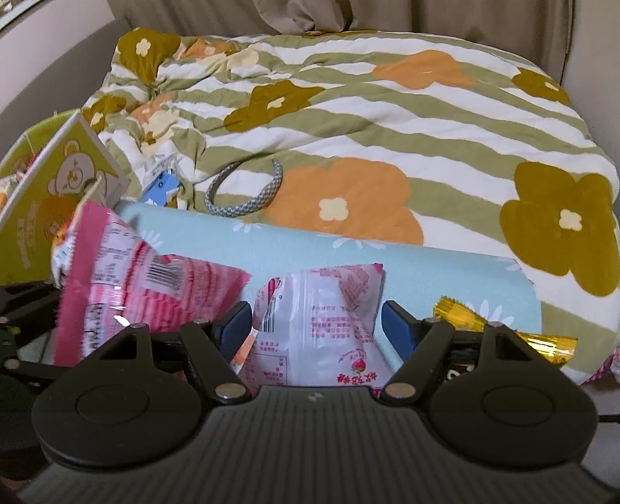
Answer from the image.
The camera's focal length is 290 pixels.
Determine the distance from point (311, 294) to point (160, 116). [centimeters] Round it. 88cm
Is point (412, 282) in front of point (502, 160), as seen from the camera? Yes
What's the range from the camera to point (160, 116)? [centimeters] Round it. 75cm
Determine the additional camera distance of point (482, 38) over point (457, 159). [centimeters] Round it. 29cm
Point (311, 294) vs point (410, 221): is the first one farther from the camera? No
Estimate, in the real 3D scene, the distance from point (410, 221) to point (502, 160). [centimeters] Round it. 24cm
